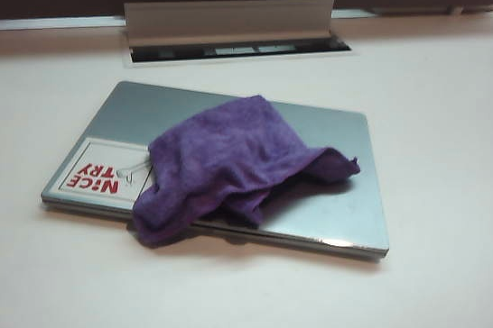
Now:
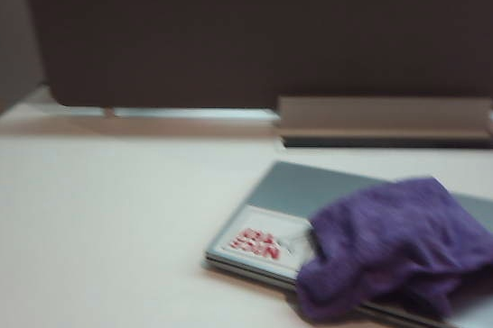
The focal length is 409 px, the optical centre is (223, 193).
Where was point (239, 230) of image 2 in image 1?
[78, 166]
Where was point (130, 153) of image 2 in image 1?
out of view
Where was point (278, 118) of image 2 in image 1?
[126, 26]
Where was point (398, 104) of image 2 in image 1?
[245, 6]
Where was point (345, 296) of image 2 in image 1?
[175, 220]
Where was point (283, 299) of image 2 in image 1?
[125, 228]
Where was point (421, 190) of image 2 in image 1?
[246, 110]
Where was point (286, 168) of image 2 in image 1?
[130, 91]
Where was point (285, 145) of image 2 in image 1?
[133, 59]
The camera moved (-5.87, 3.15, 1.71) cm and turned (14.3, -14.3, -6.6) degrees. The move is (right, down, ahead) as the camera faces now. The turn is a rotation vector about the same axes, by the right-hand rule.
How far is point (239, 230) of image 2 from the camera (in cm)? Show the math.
In image 1: (78, 166)
Lens distortion: small
Without the rotation = (78, 166) rotated by (-14.3, 14.3, 6.6) degrees = (183, 258)
Shift in x = 183 - 239 = -56 px
Pixels from centre = 183 - 223 = -40 px
Depth = (focal length · move right - pixels from centre · move ahead) / shift = (409 · (-5.87) - (-40) · 1.71) / (-56) = (-2400.83 - (-68.4)) / (-56) = -2332.43 / (-56) = 41.7 cm
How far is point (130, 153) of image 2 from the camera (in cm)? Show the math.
In image 1: out of view, so can't triangulate
Depth ≈ 64.7 cm
